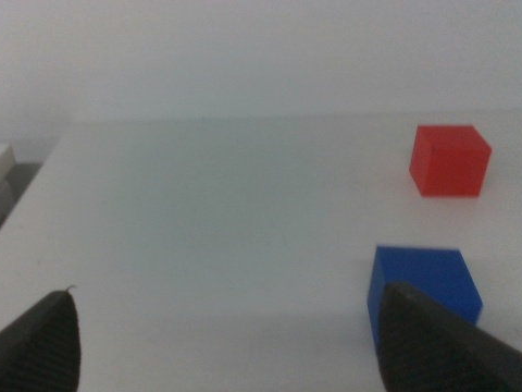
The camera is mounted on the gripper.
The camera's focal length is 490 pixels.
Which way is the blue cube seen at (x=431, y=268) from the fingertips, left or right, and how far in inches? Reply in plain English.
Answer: 5.1 in to the right, approximately.
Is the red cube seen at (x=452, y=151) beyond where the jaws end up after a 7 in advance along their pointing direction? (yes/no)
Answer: Yes.
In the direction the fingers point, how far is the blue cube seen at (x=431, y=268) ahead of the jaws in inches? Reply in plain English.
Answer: About 6.6 in along the axis.
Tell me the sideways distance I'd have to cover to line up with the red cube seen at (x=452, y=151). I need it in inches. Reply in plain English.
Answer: From here, 8.2 in to the right.
